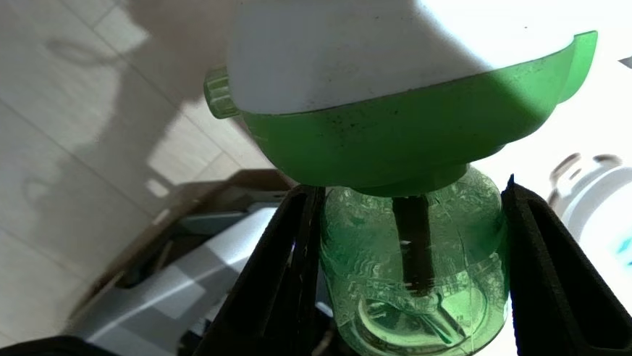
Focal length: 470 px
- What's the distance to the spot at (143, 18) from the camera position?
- 0.900 metres.
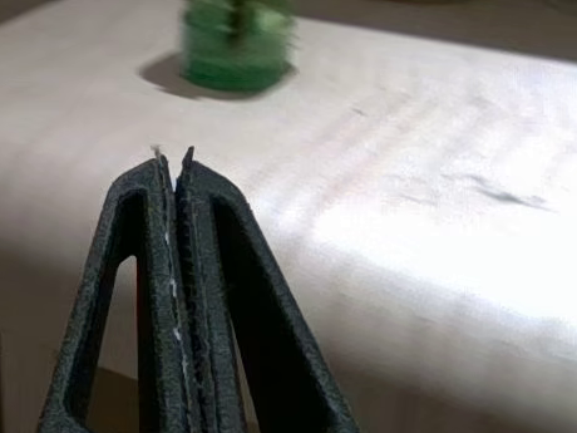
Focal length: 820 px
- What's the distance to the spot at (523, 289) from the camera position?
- 0.241 metres.
